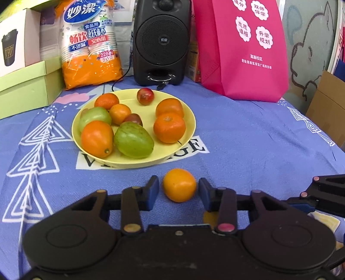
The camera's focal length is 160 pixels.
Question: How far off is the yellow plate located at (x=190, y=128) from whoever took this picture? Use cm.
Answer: The yellow plate located at (x=190, y=128) sits about 22.3 cm away.

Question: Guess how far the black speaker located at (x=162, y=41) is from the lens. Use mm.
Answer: That's 291 mm.

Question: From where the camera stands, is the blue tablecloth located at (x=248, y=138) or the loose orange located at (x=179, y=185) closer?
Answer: It looks like the loose orange is nearer.

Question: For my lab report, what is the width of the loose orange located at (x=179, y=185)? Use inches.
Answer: Approximately 1.2 in.

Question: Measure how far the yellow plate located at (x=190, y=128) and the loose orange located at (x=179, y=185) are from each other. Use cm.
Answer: It comes to 10.2 cm.

